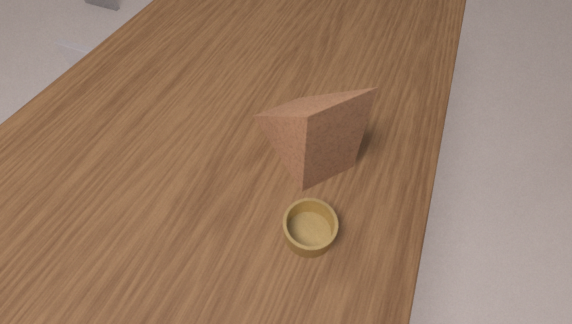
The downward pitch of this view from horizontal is 56 degrees.
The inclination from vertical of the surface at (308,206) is 1 degree.
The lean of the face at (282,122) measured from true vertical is 0 degrees.
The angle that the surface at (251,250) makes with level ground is 0 degrees.
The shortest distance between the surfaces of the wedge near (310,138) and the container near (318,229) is 2 cm.
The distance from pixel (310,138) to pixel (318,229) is 10 cm.
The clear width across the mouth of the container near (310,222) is 4 cm.
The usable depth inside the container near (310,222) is 2 cm.
